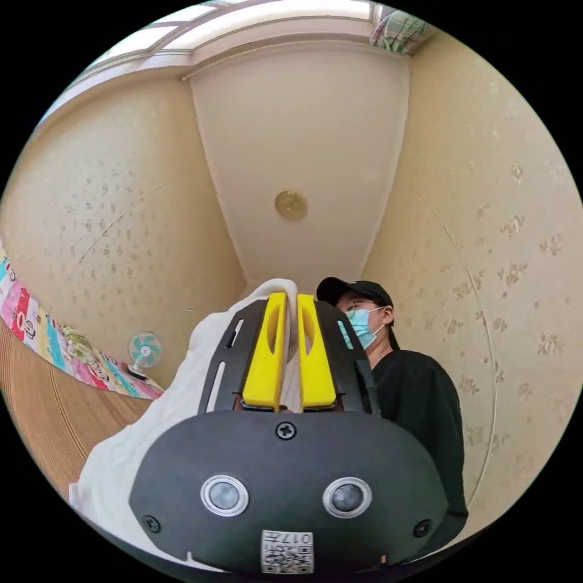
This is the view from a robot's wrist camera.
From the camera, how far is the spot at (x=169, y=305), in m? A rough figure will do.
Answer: 1.67 m
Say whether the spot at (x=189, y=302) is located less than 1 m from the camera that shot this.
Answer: no
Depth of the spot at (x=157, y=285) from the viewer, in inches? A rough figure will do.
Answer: 58 in
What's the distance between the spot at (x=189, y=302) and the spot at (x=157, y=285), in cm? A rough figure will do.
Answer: 53 cm
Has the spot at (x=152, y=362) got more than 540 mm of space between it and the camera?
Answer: yes
